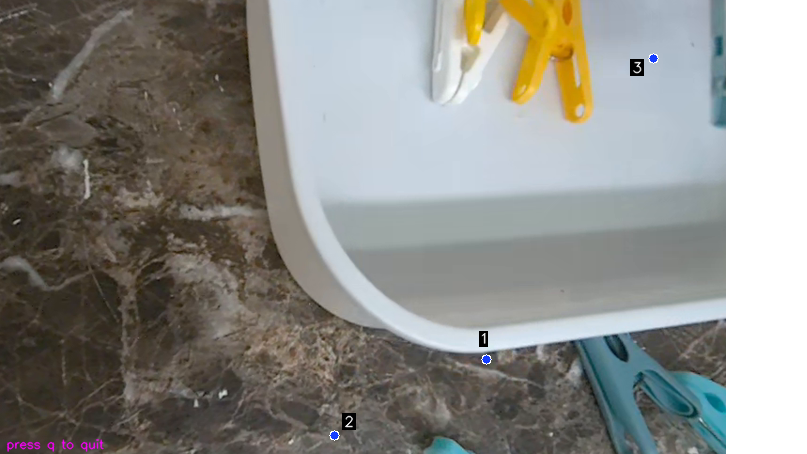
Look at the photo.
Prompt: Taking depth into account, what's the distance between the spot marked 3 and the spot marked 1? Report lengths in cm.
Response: 15.4 centimetres

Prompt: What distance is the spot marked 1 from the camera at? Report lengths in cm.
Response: 24.4 centimetres

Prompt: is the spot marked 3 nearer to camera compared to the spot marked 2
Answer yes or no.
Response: no

